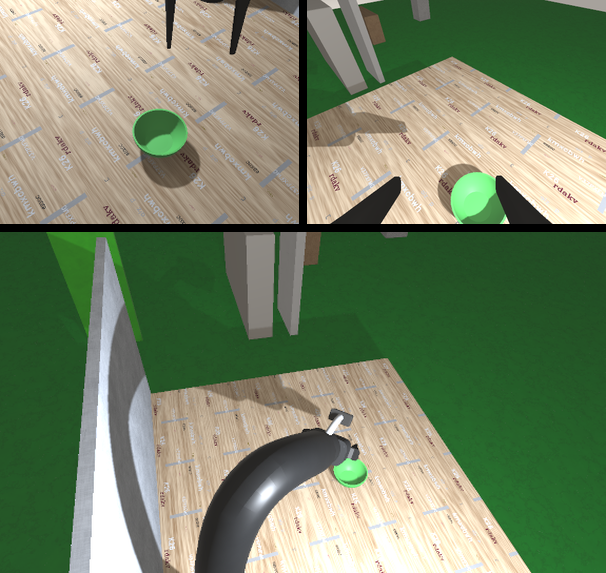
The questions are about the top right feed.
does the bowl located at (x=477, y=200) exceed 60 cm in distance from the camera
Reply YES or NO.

NO

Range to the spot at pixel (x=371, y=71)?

168.6 cm

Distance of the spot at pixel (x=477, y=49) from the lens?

216.4 cm

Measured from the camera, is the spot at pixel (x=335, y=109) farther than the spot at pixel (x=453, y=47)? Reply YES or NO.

NO

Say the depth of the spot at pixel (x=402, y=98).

52.6 cm

